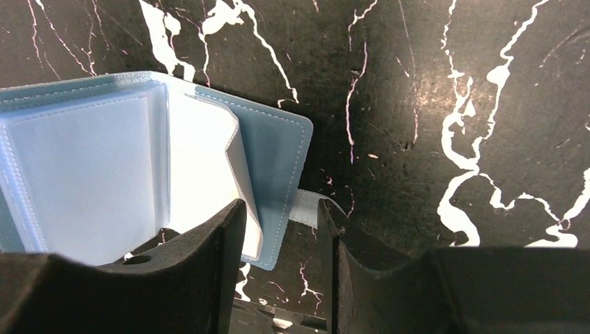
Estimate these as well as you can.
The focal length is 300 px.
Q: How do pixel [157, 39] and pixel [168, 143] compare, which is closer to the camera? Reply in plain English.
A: For pixel [157, 39] versus pixel [168, 143], closer to the camera is pixel [157, 39].
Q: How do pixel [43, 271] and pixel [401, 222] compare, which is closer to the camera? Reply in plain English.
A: For pixel [43, 271] versus pixel [401, 222], closer to the camera is pixel [43, 271].
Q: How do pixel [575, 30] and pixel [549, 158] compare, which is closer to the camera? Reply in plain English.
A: For pixel [575, 30] versus pixel [549, 158], closer to the camera is pixel [575, 30].
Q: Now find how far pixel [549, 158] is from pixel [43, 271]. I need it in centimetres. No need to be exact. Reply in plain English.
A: A string stretched from pixel [43, 271] to pixel [549, 158] would measure 16 centimeters.
